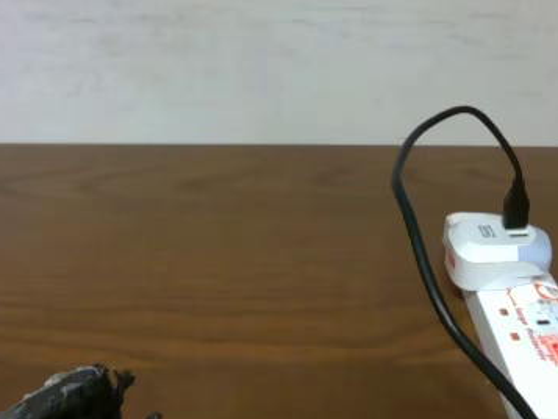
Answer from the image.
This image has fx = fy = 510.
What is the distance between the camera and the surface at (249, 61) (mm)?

About 583 mm.

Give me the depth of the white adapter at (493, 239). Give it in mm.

About 336 mm.

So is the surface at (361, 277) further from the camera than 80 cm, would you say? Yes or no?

No.

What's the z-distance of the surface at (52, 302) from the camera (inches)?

About 15.4 in.

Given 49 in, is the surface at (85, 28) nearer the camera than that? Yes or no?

Yes.

